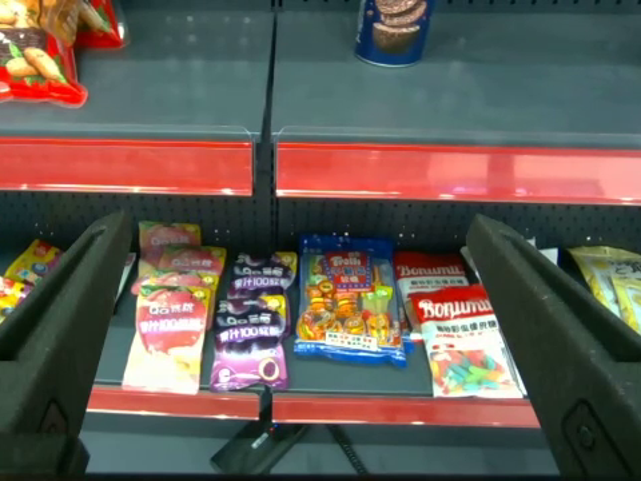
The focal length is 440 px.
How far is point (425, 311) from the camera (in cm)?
65.9
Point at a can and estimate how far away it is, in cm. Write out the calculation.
Position in the image: (390, 46)
Opposite edges: (357, 33), (426, 33)
Apparent size = 426 - 357 = 69 px
True size ~ 6.2 cm
Distance = focal length * true size / apparent size = 440 * 6.2 / 69 = 39.5 cm
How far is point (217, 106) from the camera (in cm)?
35.8
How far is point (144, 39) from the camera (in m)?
0.467
